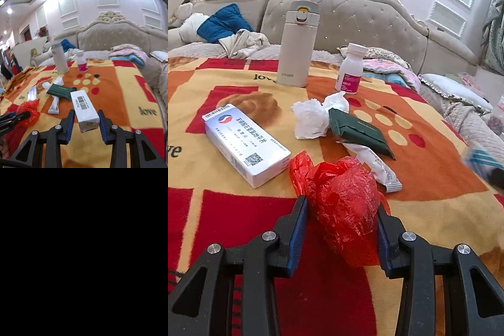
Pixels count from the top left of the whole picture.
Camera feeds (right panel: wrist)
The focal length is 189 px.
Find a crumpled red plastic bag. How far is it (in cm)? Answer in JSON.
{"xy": [345, 201], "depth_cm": 10.0}
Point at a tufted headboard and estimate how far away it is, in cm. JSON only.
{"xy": [356, 24], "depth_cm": 123.2}
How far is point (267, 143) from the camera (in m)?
0.17
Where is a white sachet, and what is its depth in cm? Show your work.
Pixel: (376, 167)
Opposite edges: (354, 143), (398, 190)
Apparent size = sqrt((398 - 354)^2 + (190 - 143)^2) = 64 px
True size ≈ 7.2 cm
Distance from the camera = focal length * true size / apparent size = 189 * 7.2 / 64 = 21.3 cm
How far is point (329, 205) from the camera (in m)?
0.10
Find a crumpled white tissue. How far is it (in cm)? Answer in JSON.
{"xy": [315, 117], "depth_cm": 21.2}
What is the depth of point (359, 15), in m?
1.19
